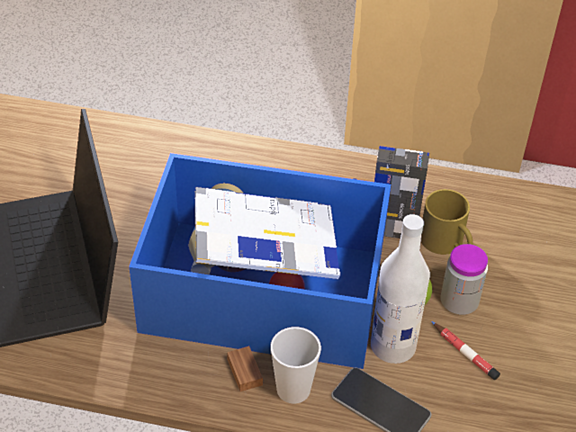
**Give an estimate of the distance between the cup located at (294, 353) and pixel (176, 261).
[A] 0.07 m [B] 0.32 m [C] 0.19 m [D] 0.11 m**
[B] 0.32 m

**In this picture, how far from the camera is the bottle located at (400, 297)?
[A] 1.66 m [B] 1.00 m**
[A] 1.66 m

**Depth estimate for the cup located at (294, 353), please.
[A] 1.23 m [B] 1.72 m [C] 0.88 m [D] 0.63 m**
[B] 1.72 m

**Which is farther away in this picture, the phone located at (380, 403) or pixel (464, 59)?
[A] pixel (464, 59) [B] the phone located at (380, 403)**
[A] pixel (464, 59)

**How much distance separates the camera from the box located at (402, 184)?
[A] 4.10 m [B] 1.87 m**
[B] 1.87 m

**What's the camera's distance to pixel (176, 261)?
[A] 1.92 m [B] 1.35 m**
[A] 1.92 m

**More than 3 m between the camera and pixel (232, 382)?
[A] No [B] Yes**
[A] No

